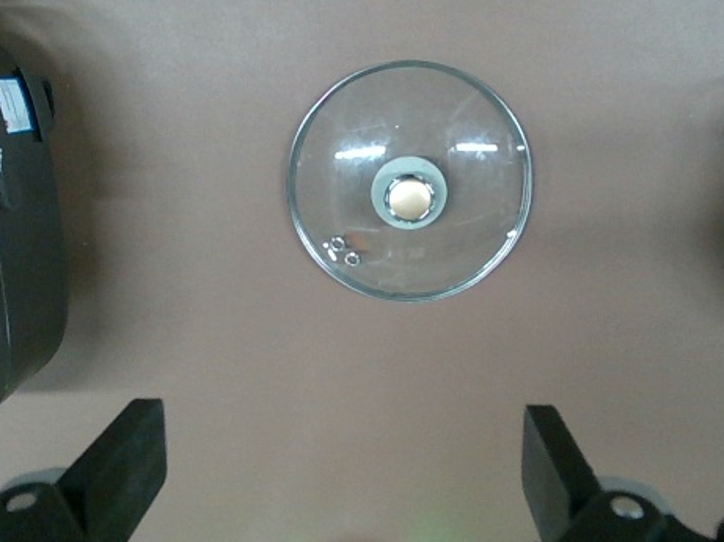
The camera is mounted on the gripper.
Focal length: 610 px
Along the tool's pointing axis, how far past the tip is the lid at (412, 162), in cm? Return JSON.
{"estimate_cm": 41}
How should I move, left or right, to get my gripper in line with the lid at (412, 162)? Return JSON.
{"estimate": "right"}
